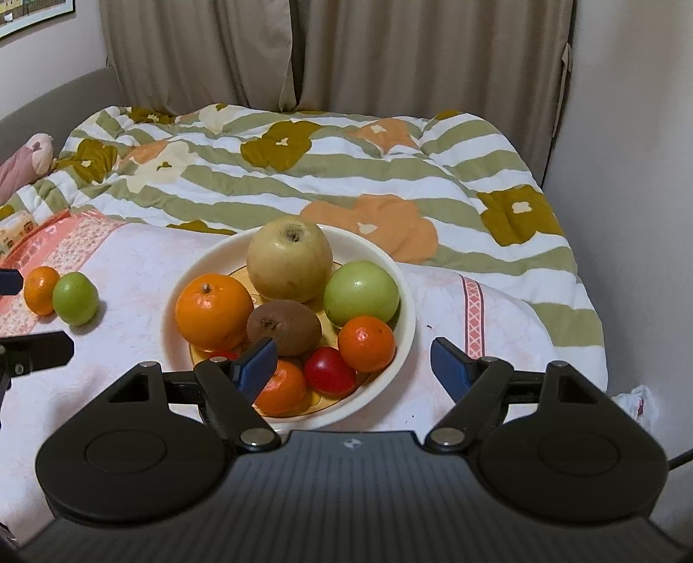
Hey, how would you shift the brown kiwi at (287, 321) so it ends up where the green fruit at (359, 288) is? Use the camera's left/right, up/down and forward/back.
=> right: 0.044 m, up: 0.018 m, forward: 0.035 m
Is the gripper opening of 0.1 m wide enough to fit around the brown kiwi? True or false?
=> true
